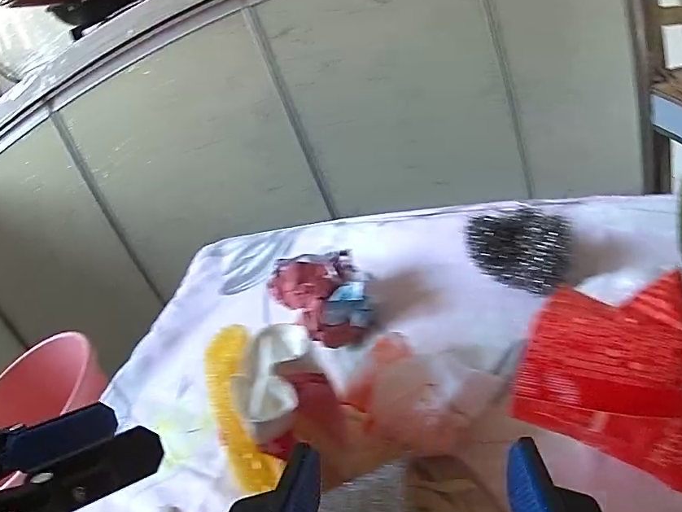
If the red carton at pixel (x=615, y=374) were nudged toward the picture's centre line, which way would it travel, left or right?
(A) right
(B) left
(B)
To blur out the steel scourer at pixel (x=522, y=244) for privacy, which half of the image should I blur, left or right?
(A) right
(B) left
(A)
